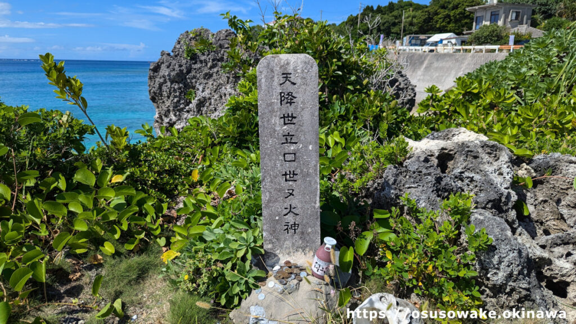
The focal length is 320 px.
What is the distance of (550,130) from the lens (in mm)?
4059

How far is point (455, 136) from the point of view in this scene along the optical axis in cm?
369

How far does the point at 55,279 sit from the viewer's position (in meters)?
2.81

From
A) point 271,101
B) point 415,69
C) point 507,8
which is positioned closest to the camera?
point 271,101

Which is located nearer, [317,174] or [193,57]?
[317,174]

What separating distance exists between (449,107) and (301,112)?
3165mm

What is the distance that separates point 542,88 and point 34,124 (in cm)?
658

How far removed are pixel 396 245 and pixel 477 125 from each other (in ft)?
8.05

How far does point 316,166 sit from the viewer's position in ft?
8.84

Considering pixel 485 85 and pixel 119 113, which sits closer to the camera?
pixel 485 85

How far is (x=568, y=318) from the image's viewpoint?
2.63m

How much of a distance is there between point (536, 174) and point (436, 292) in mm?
1923

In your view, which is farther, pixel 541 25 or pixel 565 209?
pixel 541 25

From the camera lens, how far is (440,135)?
3.85 metres

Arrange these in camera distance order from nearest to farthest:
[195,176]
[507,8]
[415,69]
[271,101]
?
[271,101], [195,176], [415,69], [507,8]

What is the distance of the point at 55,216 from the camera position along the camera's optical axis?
3.18m

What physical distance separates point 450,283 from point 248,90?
3486 mm

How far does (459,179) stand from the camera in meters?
3.06

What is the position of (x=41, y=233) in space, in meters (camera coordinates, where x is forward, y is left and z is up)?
(2.95, 2.27, -0.66)

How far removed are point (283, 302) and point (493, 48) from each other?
21311 millimetres

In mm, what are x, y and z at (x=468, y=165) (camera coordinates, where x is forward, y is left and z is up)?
(3207, -1815, -37)

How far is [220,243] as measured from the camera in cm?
280

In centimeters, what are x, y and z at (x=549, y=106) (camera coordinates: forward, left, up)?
(424, -347, 74)
